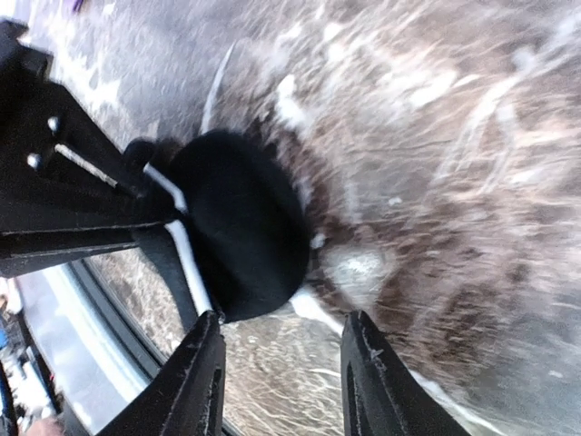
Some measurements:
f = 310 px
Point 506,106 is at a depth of 6.6 centimetres.
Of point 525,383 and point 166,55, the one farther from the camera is point 166,55.
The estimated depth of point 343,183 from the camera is 9.7 centimetres.
